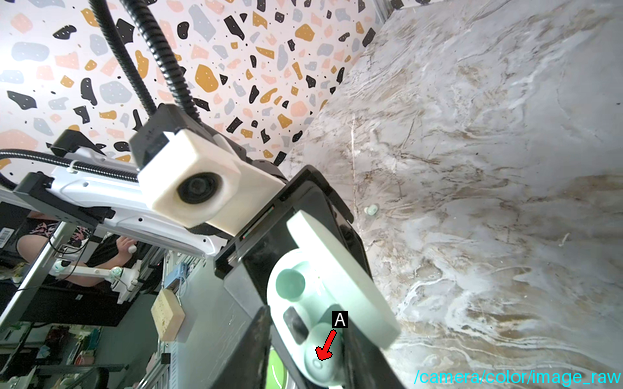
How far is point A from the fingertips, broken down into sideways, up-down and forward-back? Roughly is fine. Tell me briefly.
It needs 7 mm right, 10 mm down and 10 mm back.

